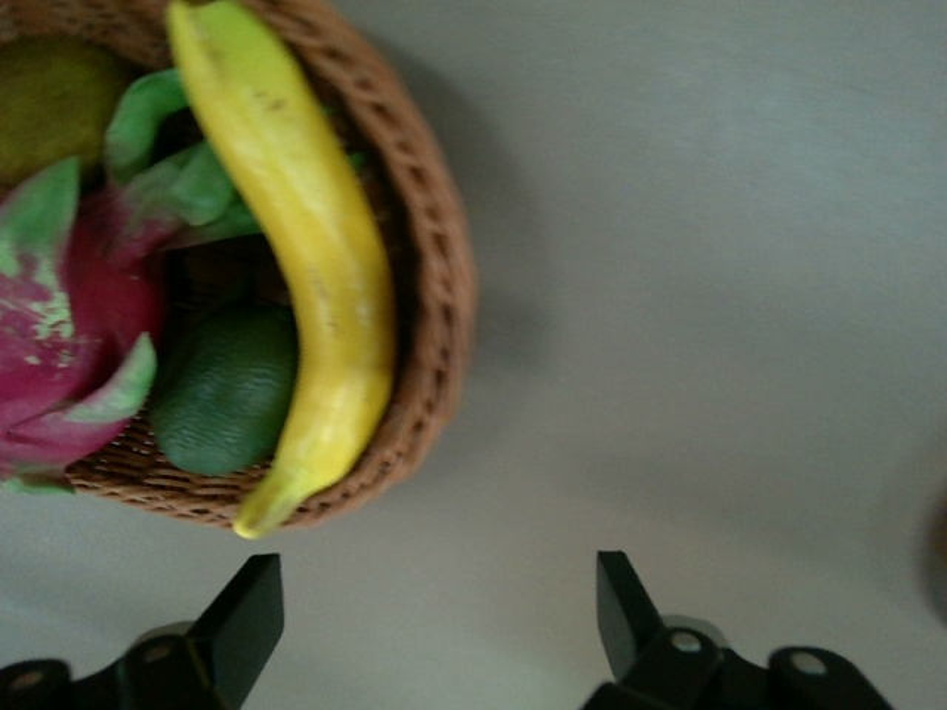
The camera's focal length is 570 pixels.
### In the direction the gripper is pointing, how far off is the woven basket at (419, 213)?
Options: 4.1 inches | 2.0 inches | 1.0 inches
2.0 inches

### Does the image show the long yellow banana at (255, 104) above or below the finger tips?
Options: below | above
above

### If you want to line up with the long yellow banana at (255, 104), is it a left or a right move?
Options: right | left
left

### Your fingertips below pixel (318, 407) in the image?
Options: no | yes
yes

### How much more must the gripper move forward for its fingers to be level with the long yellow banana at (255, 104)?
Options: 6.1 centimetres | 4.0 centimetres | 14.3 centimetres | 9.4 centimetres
4.0 centimetres

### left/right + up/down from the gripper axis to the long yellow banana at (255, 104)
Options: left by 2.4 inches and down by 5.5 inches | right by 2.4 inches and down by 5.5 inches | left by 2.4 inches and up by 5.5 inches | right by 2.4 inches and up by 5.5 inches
left by 2.4 inches and up by 5.5 inches

